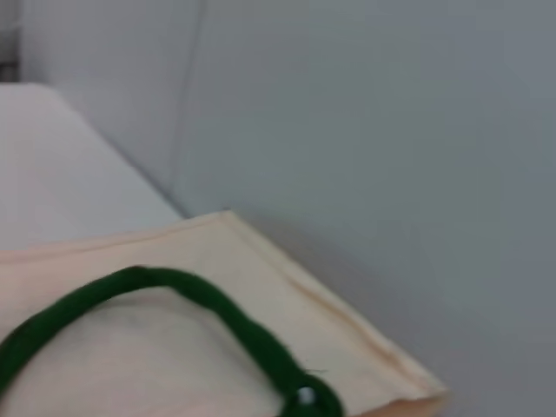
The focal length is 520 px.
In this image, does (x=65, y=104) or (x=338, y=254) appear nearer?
(x=338, y=254)

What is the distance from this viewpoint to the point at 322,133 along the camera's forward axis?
35.1 centimetres

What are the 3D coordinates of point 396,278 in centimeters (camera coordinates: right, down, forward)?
(7.1, 4.3, 33.1)

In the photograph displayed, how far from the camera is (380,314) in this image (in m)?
0.347

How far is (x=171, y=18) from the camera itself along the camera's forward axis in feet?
1.502

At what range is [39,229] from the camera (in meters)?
0.414

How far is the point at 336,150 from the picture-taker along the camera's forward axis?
345 mm

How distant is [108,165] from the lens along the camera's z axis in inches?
20.58

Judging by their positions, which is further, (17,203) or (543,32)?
(17,203)

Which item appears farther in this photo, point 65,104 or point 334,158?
point 65,104

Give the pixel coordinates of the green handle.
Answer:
(174, 282)

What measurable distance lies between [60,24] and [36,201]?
10.70 inches

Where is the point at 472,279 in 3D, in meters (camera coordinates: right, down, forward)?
(0.104, 0.039, 0.294)

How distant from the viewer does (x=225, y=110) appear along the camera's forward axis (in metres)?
0.424

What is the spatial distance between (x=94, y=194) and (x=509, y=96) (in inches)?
14.03

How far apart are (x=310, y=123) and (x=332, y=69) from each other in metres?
0.041

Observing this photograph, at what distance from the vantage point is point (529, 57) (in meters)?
0.249

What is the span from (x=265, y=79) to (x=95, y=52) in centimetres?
27.2
